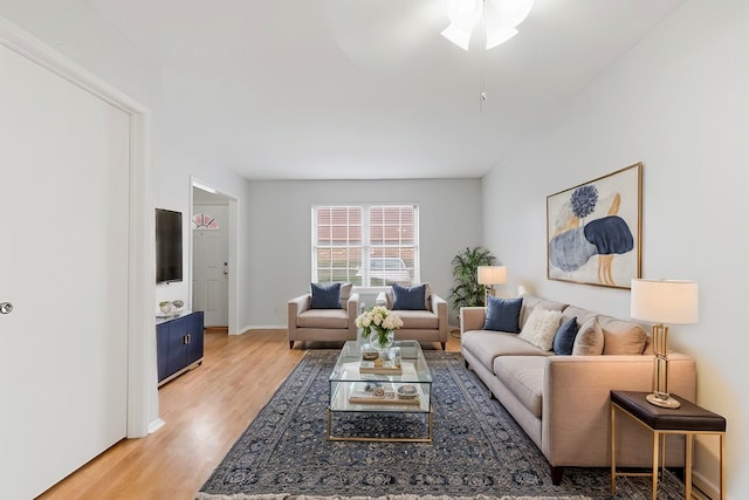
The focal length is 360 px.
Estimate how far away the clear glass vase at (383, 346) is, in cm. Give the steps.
Endpoints: (368, 339), (394, 339)
Real size ≈ 23.1 cm
Size in the image = 394 - 368 = 26 px
Distance from the camera = focal length · real size / size in the image = 360 · 23.1 / 26 = 319.8 cm
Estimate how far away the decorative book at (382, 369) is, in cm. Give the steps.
Endpoints: (359, 366), (402, 369)
Real size ≈ 33.2 cm
Size in the image = √((402 - 359)² + (369 - 366)²) = 43 px
Distance from the camera = focal length · real size / size in the image = 360 · 33.2 / 43 = 278.0 cm
